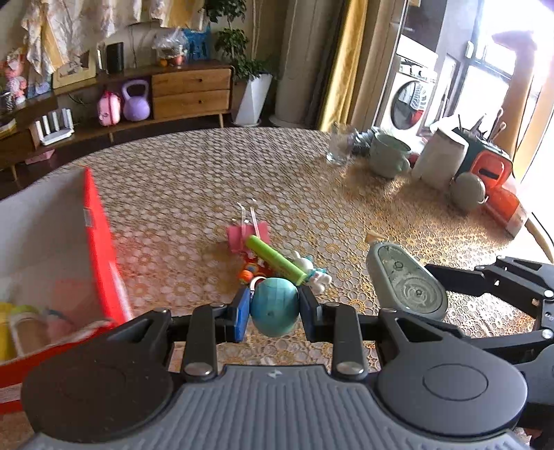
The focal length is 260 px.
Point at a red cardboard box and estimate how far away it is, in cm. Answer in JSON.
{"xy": [56, 250], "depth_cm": 25.7}
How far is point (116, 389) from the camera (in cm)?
4.4
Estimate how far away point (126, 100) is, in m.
1.218
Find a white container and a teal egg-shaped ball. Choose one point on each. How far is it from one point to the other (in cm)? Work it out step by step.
White container: at (441, 158), depth ≈ 47.0 cm
Teal egg-shaped ball: at (274, 305), depth ≈ 14.1 cm
Offset in the image plane ≈ 41.7 cm
Depth offset = 47.0 - 14.1 = 32.9 cm
Total distance = √(offset in the image plane² + depth offset²) = √(41.7² + 32.9²) = 53.1 cm
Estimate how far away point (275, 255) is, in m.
0.280
